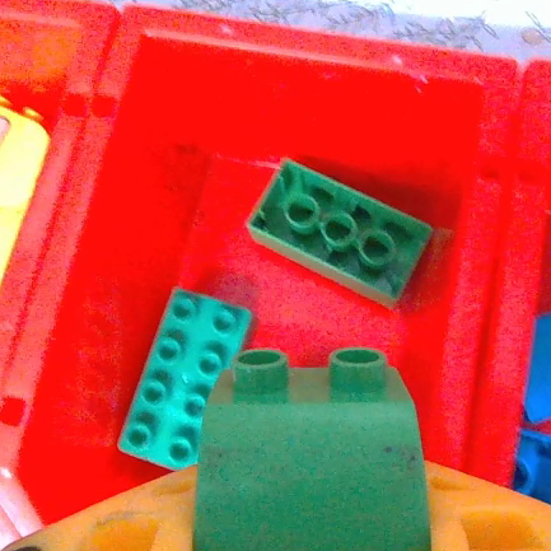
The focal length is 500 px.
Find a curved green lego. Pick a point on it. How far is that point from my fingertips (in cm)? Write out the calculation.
Where the fingertips would meet: at (310, 488), depth ~ 9.3 cm
Curved green lego: at (307, 466), depth ~ 7.2 cm
Forward = object depth - fingertip depth = 7.2 - 9.3 = -2.1 cm
Right of the fingertips ~ -0.1 cm
Down from the fingertips ~ -1.1 cm
Distance = sqrt(forward**2 + right**2 + down**2) = sqrt((-2.1)**2 + (-0.1)**2 + (-1.1)**2) = 2.4 cm
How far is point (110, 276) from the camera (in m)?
0.155
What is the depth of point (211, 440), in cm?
7.4
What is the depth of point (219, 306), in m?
0.189
